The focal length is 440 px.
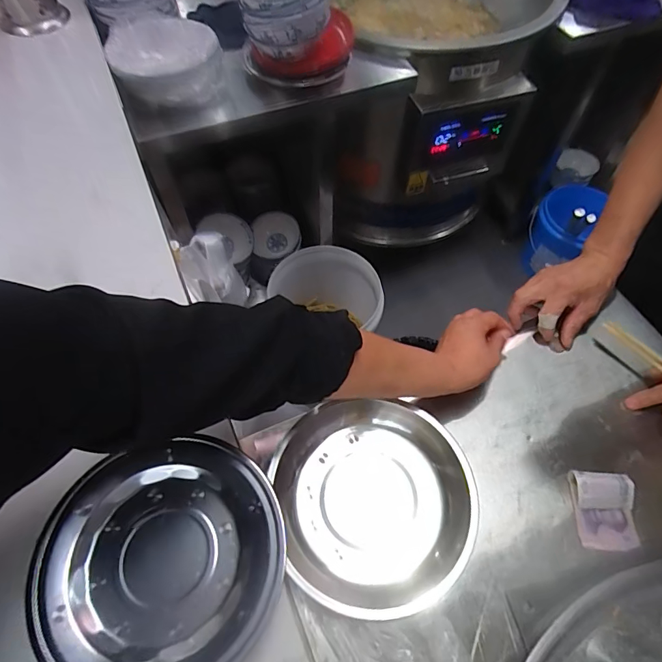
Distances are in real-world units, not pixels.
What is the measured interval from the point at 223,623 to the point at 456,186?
1.23 meters

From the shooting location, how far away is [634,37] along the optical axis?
1162mm

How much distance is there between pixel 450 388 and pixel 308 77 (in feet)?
2.38

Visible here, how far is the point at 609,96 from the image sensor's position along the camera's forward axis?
1575 millimetres

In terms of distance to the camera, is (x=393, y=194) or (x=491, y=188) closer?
(x=393, y=194)

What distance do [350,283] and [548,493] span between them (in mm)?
793

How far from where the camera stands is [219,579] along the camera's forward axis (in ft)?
1.13

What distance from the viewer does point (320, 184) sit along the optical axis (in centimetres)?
127.7

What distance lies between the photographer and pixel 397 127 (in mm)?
1102

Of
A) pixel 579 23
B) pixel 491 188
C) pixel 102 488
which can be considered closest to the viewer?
pixel 102 488

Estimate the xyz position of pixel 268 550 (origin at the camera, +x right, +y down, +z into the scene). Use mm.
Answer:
(-49, 172, 346)

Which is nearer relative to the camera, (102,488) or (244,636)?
(244,636)

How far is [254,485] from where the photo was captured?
14.36 inches

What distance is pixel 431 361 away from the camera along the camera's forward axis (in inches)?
18.10

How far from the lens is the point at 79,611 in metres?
0.33

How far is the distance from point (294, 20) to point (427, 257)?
1.32 metres

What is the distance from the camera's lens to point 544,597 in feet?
1.49

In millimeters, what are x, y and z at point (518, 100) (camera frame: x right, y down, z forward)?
(463, -571, 1096)

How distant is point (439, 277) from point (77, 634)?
1.88 metres

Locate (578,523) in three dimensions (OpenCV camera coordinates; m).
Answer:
(0.276, 0.215, 0.494)

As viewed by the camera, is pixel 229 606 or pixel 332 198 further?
pixel 332 198

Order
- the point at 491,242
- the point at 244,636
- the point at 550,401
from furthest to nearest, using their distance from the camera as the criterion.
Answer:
the point at 491,242 > the point at 550,401 > the point at 244,636

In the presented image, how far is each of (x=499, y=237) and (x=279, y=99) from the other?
1.28 m
